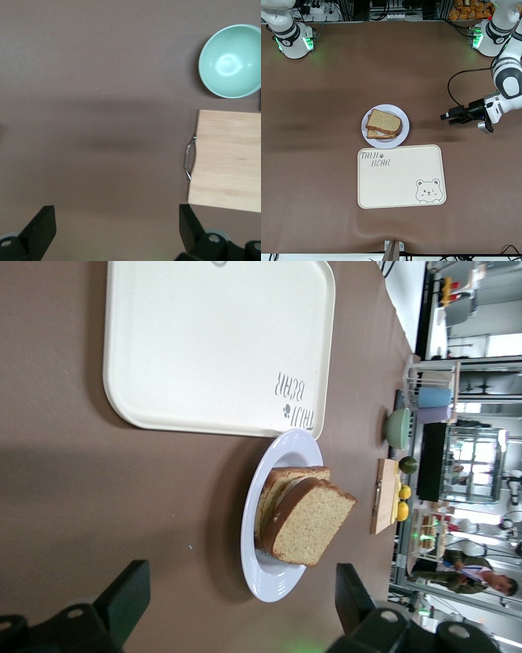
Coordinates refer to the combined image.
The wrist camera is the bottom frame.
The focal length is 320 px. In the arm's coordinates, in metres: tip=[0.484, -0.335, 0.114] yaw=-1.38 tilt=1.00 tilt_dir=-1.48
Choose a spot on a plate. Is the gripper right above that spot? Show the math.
Plate: at (259, 575)
Spot straight below the gripper: (110, 533)
Error right in the image ≈ 0.155 m
Error up in the image ≈ -0.102 m
Image right, in the arm's axes = (cos(yaw), sin(yaw)) = (cos(-1.38), sin(-1.38)) = (0.190, -0.982)
Image up, in the arm's axes = (-sin(yaw), cos(yaw)) = (0.982, 0.190)
Move = error right × image right + error up × image up = 0.155 × (0.190, -0.982) + (-0.102) × (0.982, 0.190) = (-0.071, -0.172) m
Target = tip + move = (0.484, -0.335) + (-0.071, -0.172) = (0.413, -0.507) m
Distance to move = √((-0.071)² + (-0.172)²) = 0.186 m
Lined up (within 0.02 m)? 0.186 ≥ 0.02, so no
